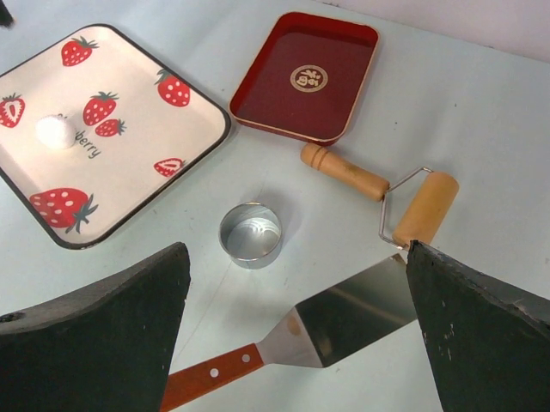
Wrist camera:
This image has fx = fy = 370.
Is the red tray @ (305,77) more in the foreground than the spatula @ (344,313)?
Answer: Nope
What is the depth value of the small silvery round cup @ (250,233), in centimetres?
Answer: It's about 44.1 centimetres away.
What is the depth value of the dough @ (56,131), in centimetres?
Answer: It's 52.4 centimetres away.
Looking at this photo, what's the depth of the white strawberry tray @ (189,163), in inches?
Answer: Maybe 19.4 inches.
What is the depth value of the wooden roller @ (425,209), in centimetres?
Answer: Maybe 39.9 centimetres.
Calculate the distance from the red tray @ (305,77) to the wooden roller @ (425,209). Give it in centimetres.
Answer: My estimate is 27.4 centimetres.
